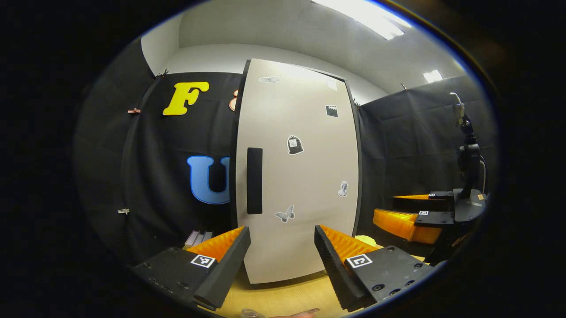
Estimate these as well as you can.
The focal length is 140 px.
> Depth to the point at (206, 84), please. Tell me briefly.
Approximately 29.3 inches.
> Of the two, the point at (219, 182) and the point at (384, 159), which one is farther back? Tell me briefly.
Farther: the point at (384, 159)
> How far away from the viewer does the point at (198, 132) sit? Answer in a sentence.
I'd say 27.1 inches.
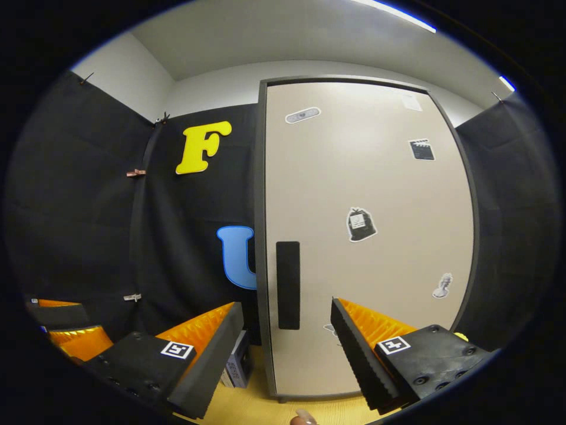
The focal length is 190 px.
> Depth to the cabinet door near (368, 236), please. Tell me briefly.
Approximately 9.8 inches.
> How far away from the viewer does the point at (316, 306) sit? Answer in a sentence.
I'd say 9.8 inches.
